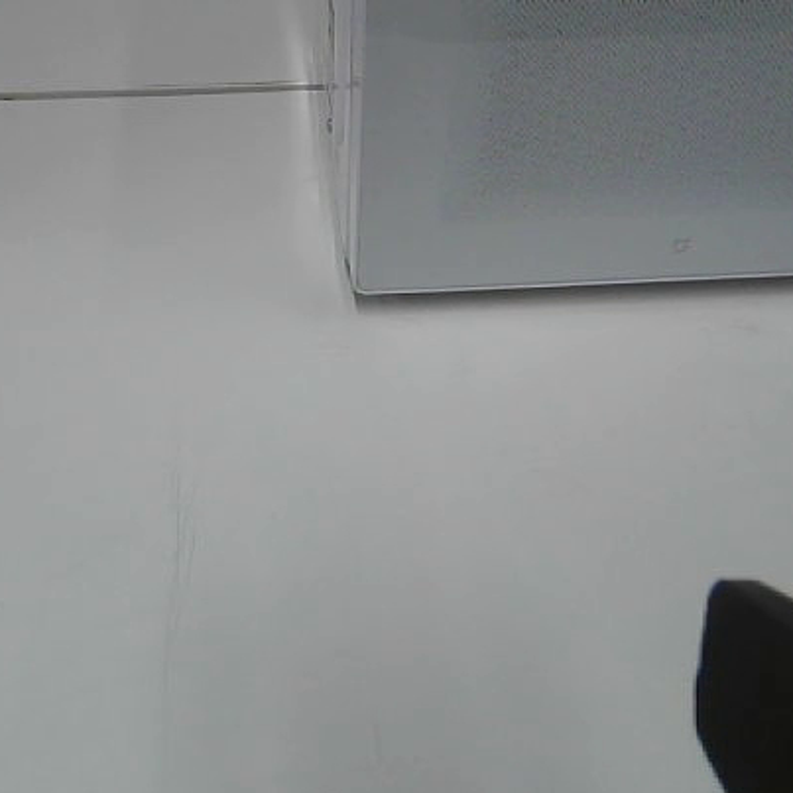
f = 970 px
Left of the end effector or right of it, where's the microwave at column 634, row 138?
The answer is right.
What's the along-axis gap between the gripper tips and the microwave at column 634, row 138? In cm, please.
About 41.1 centimeters, forward only.
